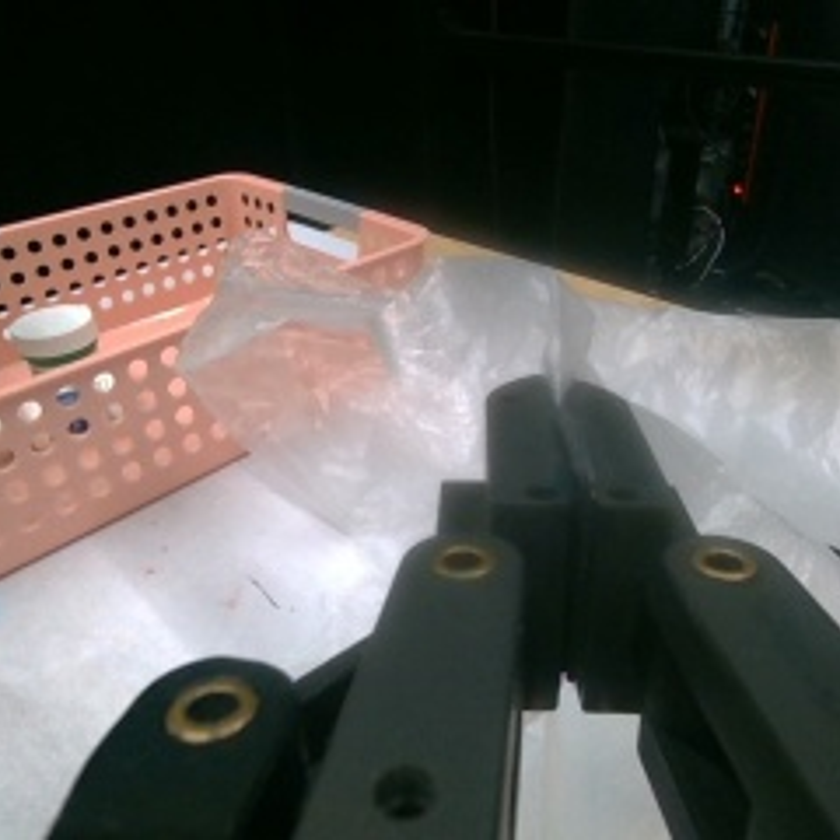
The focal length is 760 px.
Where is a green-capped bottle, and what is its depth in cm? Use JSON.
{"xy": [50, 334], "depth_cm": 39.2}
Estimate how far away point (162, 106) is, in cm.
115.6
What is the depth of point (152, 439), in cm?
34.1
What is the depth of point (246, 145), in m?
1.30
